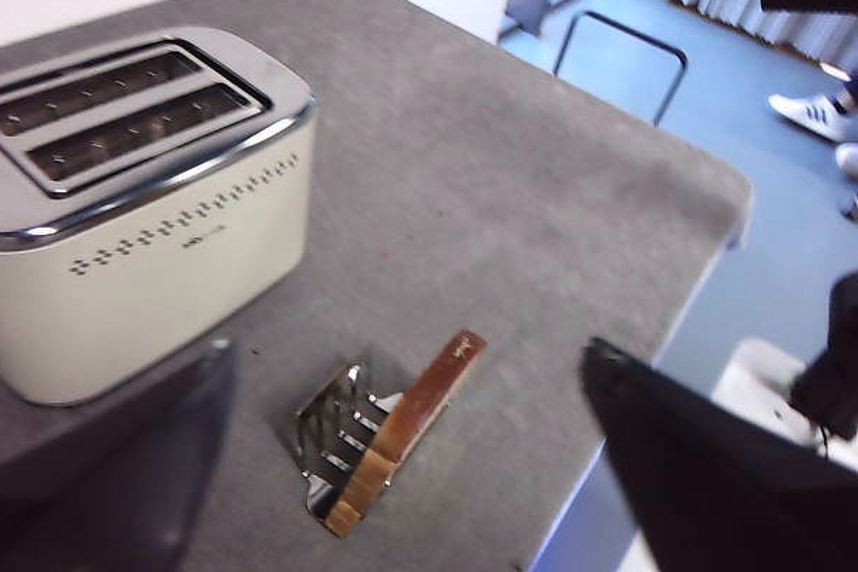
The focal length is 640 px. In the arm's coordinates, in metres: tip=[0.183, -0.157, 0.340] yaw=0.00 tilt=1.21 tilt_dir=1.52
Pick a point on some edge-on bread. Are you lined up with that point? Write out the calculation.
Edge-on bread: at (424, 403)
Spot straight below the gripper: below the image
Gap right in the image: about 0.034 m
Gap up in the image: about 0.120 m
Image right, in the arm's axes = (cos(yaw), sin(yaw)) = (cos(0.00), sin(0.00)) = (1.000, 0.000)
Image up, in the arm's axes = (-sin(yaw), cos(yaw)) = (0.000, 1.000)
Move = gap right * image right + gap up * image up = 0.034 * (1.000, 0.000) + 0.120 * (0.000, 1.000) = (0.034, 0.120) m
Target = tip + move = (0.183, -0.157) + (0.034, 0.120) = (0.217, -0.037) m
Distance to move = sqrt(0.034^2 + 0.120^2) = 0.125 m
Lined up (within 0.02 m)? 0.125 >= 0.02, so no
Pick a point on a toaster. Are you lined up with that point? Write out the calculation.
Toaster: at (134, 246)
Spot straight below the gripper: below the image
Gap right in the image: about -0.142 m
Gap up in the image: about 0.201 m
Image right, in the arm's axes = (cos(yaw), sin(yaw)) = (cos(0.00), sin(0.00)) = (1.000, 0.000)
Image up, in the arm's axes = (-sin(yaw), cos(yaw)) = (0.000, 1.000)
Move = gap right * image right + gap up * image up = -0.142 * (1.000, 0.000) + 0.201 * (0.000, 1.000) = (-0.142, 0.201) m
Target = tip + move = (0.183, -0.157) + (-0.142, 0.201) = (0.041, 0.044) m
Distance to move = sqrt((-0.142)^2 + 0.201^2) = 0.246 m
Lined up (within 0.02 m)? 0.246 >= 0.02, so no
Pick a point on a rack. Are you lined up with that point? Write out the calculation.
Rack: at (335, 436)
Spot straight below the gripper: below the image
Gap right in the image: about -0.012 m
Gap up in the image: about 0.175 m
Image right, in the arm's axes = (cos(yaw), sin(yaw)) = (cos(0.00), sin(0.00)) = (1.000, 0.000)
Image up, in the arm's axes = (-sin(yaw), cos(yaw)) = (0.000, 1.000)
Move = gap right * image right + gap up * image up = -0.012 * (1.000, 0.000) + 0.175 * (0.000, 1.000) = (-0.012, 0.175) m
Target = tip + move = (0.183, -0.157) + (-0.012, 0.175) = (0.171, 0.018) m
Distance to move = sqrt((-0.012)^2 + 0.175^2) = 0.175 m
Lined up (within 0.02 m)? 0.175 >= 0.02, so no
